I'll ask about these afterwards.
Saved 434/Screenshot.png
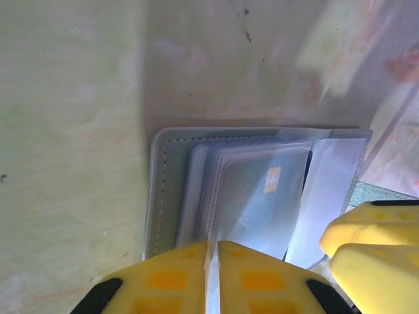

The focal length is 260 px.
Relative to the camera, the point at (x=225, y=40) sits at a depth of 3.1 inches.
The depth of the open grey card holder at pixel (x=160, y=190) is 3.1 inches.
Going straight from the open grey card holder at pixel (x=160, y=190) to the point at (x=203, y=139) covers 0.8 inches.
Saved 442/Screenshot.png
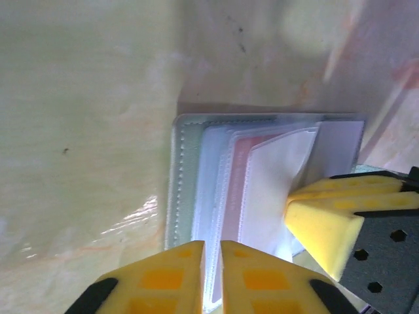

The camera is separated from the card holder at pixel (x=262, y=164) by 4.9 inches.
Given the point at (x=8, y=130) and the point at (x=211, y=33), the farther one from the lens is the point at (x=211, y=33).
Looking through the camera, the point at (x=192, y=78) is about 3.9 inches away.
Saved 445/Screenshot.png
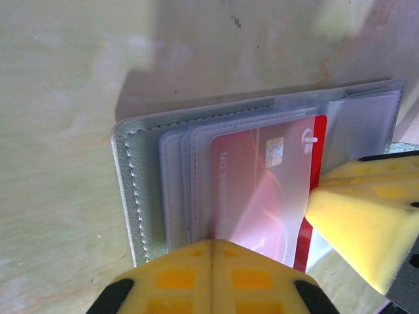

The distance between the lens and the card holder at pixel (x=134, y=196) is 3.1 inches.
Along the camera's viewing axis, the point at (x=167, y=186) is 3.1 inches out.
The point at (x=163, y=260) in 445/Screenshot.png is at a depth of 2.9 inches.
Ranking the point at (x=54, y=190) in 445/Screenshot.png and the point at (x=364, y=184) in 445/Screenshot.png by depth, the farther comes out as the point at (x=364, y=184) in 445/Screenshot.png.
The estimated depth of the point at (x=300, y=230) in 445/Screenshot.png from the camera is 4.8 inches.
